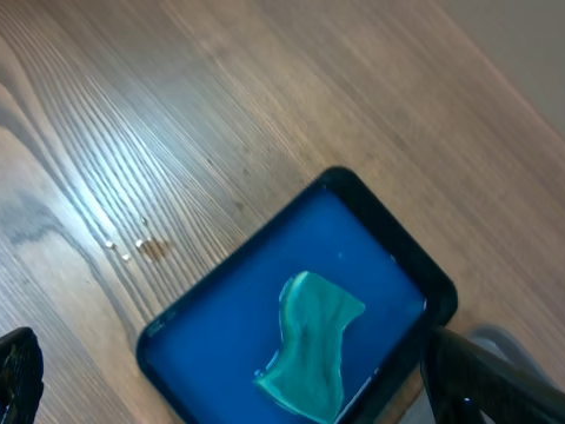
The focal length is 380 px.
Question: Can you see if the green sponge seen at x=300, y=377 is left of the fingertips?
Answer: nope

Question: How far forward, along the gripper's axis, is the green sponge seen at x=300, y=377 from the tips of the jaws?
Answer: ~6.2 inches

